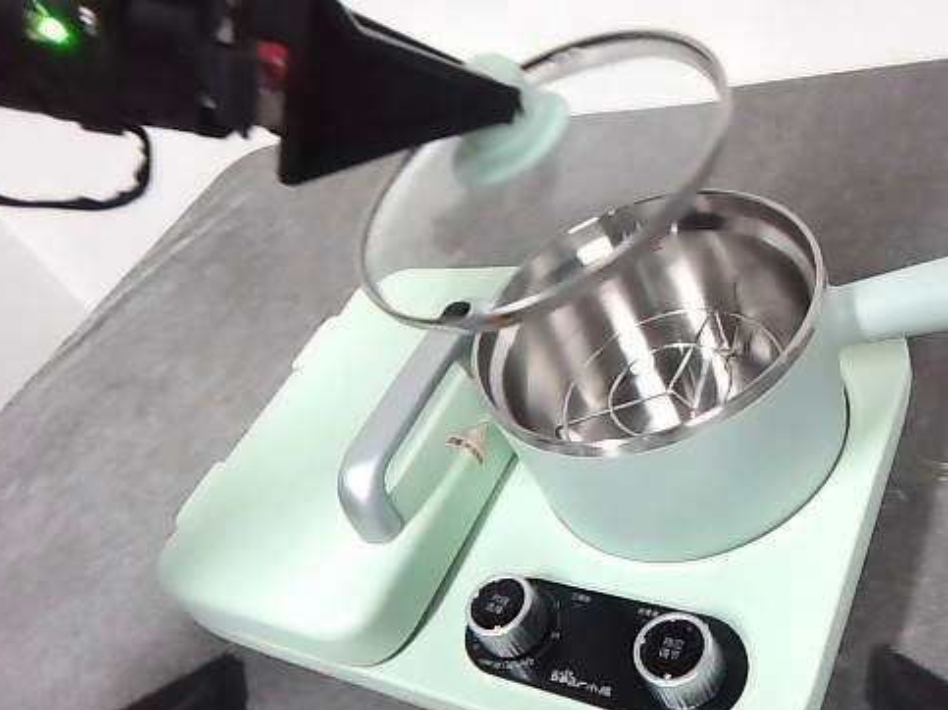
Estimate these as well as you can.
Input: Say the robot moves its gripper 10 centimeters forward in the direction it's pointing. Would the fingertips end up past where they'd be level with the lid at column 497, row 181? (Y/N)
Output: N
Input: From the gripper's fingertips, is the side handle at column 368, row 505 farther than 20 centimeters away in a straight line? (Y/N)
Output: Y
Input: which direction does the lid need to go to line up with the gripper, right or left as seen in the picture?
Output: Right
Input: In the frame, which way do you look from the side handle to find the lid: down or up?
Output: Up
